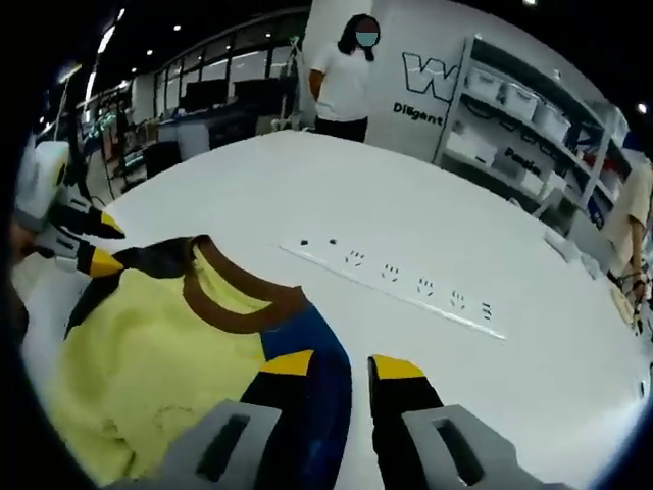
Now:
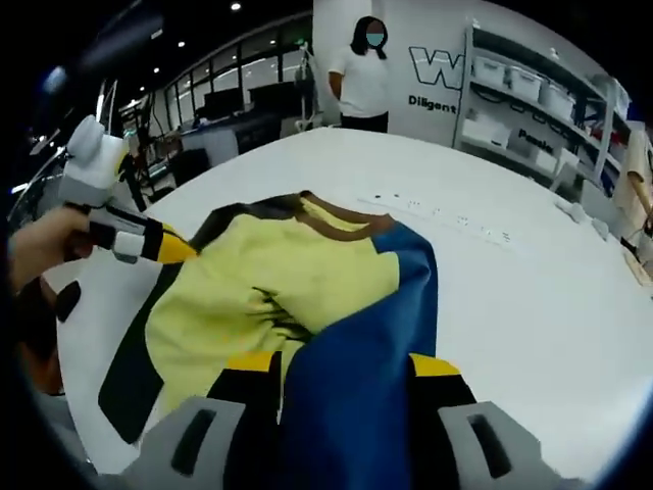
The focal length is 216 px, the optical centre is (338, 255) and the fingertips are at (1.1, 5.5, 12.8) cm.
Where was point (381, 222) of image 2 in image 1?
[285, 302]
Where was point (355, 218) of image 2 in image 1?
[256, 290]
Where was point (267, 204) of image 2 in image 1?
[164, 251]
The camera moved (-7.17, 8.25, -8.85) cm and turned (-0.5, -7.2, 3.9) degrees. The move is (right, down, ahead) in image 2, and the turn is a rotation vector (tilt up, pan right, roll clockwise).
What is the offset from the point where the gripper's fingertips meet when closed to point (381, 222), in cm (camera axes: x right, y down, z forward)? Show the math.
Match in image 1: (285, 302)
Lens distortion: small
With the camera's turn undone = (285, 302) rotated by (0.5, 7.2, -3.9) degrees = (316, 302)
Disparity in y = 302 - 222 = 80 px
Pixels from centre = 302 - 255 = 47 px
Depth = (focal length * move down - pixels from centre * move ahead) / disparity = (216 * 8.25 - 47 * (-8.85)) / 80 = (1782 - (-415.95)) / 80 = 2197.95 / 80 = 27.5 cm
Right of the camera ~ 5.6 cm
Down from the camera ~ -4.4 cm
Offset = (right, down, depth) - fingertips = (5.6, -4.4, 27.5) - (1.1, 5.5, 12.8) = (4.5, -9.9, 14.7) cm
Would closing now pinch that exact spot? no
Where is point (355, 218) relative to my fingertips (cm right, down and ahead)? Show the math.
Match in image 1: (256, 290)
Lens distortion: small
With the camera's turn undone = (256, 290) rotated by (0.5, 7.2, -3.9) degrees = (288, 291)
Disparity in y = 291 - 218 = 73 px
Pixels from centre = 291 - 255 = 36 px
Depth = (focal length * move down - pixels from centre * move ahead) / disparity = (216 * 8.25 - 36 * (-8.85)) / 73 = (1782 - (-318.6)) / 73 = 2100.6 / 73 = 28.8 cm
Right of the camera = (x - centre x) * depth / focal length = (355 - 338) * 28.8 / 216 = 2.3 cm
Down from the camera = (y - centre y) * depth / focal length = (218 - 255) * 28.8 / 216 = -4.9 cm
Offset = (right, down, depth) - fingertips = (2.3, -4.9, 28.8) - (1.1, 5.5, 12.8) = (1.2, -10.4, 16.0) cm
Would closing now pinch that exact spot? no
